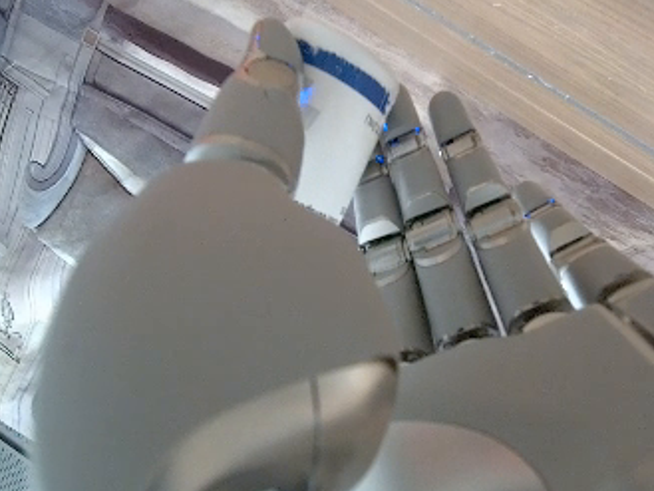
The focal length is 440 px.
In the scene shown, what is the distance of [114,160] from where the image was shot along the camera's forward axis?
0.775m

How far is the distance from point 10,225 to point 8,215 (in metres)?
0.017

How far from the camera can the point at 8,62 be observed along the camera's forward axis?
832 millimetres

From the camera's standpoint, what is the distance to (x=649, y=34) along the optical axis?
0.181 meters

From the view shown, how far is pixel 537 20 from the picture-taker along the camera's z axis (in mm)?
243

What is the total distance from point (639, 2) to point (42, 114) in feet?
2.884

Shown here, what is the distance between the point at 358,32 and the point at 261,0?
156 millimetres

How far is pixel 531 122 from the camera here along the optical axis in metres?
0.519

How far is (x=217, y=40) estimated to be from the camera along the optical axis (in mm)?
697

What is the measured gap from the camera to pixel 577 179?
58.2 cm

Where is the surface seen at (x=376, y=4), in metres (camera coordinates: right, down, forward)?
(0.055, -0.237, 0.462)

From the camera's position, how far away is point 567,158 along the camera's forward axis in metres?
0.584

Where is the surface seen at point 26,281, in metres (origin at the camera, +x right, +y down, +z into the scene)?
(-0.502, 0.053, 0.842)

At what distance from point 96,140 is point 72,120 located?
2.00 inches

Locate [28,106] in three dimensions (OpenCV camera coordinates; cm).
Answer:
(-48.8, -21.6, 81.1)

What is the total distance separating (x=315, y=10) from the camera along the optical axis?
65.1cm

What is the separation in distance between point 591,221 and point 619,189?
2.21 inches
